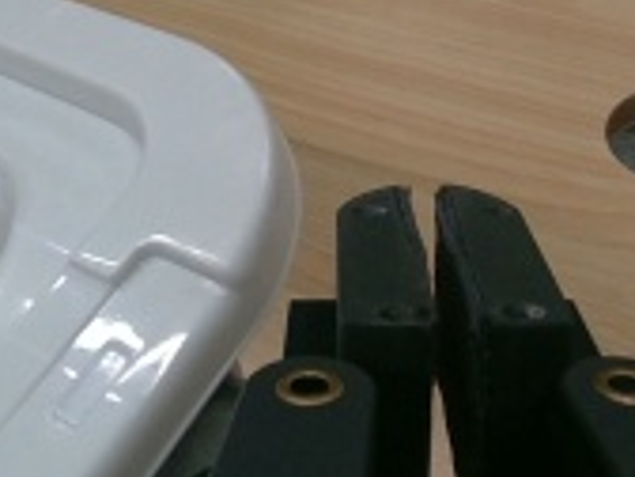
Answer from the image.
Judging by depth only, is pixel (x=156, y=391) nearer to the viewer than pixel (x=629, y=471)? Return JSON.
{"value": false}
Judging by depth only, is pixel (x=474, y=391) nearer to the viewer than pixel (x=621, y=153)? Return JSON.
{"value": true}
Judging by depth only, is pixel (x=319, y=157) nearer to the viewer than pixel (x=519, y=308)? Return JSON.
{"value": false}
